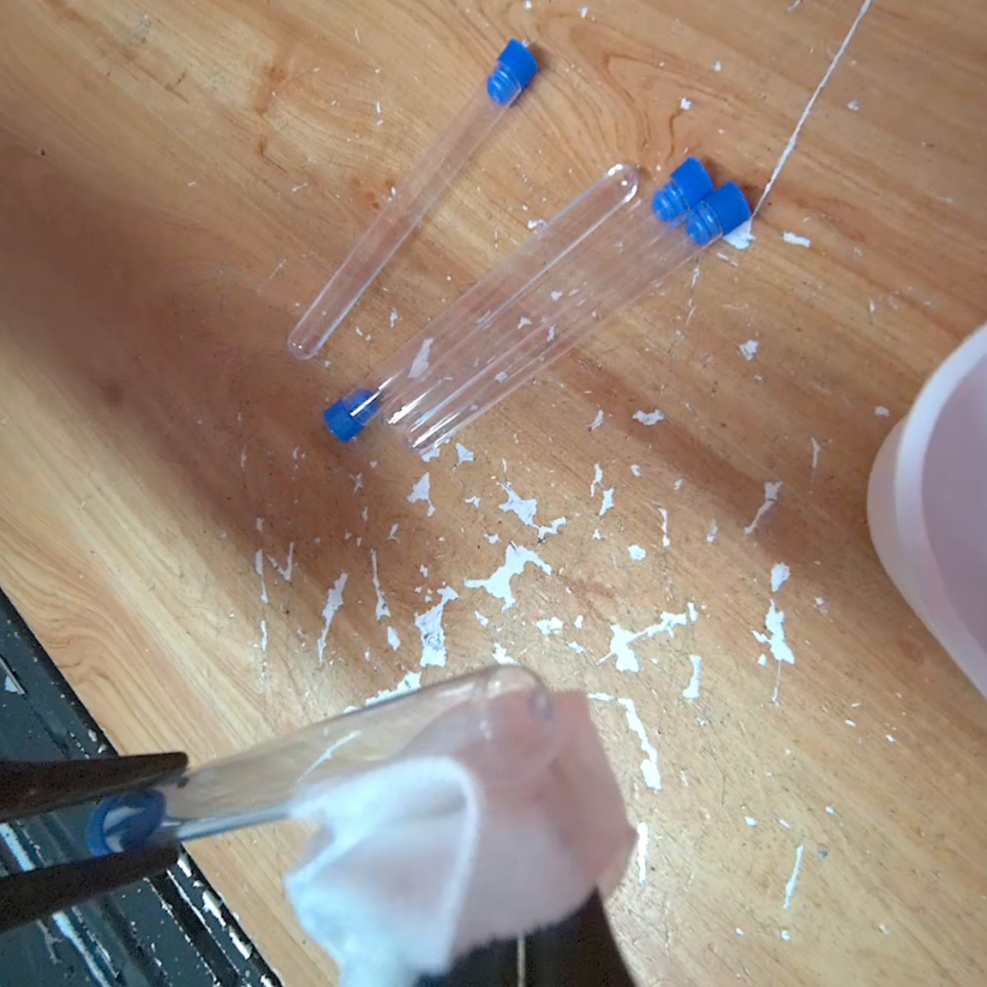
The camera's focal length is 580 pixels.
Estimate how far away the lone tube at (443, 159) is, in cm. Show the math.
True span ≈ 16.2 cm
Opposite edges: (293, 354), (528, 50)
Apparent span = √((528 - 293)² + (354 - 50)²) = 384 px
Distance = focal length × true span / apparent span = 580 × 16.2 / 384 = 24.5 cm
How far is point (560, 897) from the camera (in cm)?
6.7
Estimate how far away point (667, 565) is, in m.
0.22
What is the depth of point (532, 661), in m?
0.23
